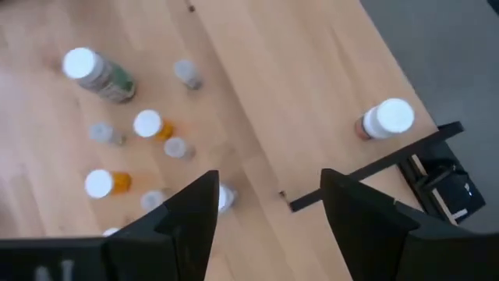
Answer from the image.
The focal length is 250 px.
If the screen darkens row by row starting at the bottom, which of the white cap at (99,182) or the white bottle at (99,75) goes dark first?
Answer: The white cap
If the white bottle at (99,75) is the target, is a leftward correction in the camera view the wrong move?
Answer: No
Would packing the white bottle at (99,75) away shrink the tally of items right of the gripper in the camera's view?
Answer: No
